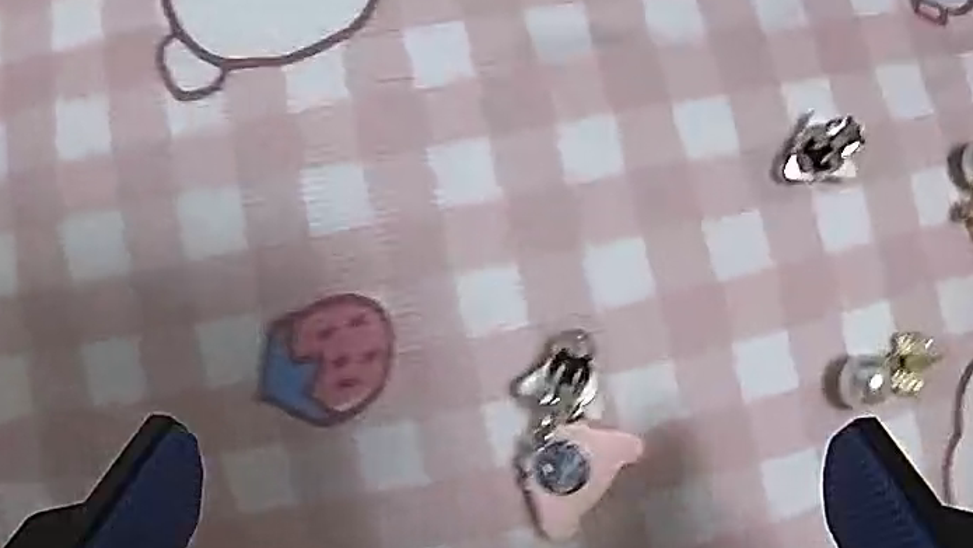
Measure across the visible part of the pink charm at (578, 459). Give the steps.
Real size ≈ 2.0 cm
Edges: (534, 513), (605, 427)
Size in the image = √((605 - 534)² + (513 - 427)²) = 112 px
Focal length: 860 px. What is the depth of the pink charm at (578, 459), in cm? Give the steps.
Distance from the camera = focal length × real size / size in the image = 860 × 2.0 / 112 = 15.4 cm
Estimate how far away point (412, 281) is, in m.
0.15
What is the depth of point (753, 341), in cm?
15.6
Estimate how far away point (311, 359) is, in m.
0.15
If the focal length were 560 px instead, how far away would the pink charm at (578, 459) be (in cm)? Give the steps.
Distance from the camera = focal length × real size / size in the image = 560 × 2.0 / 112 = 10.0 cm
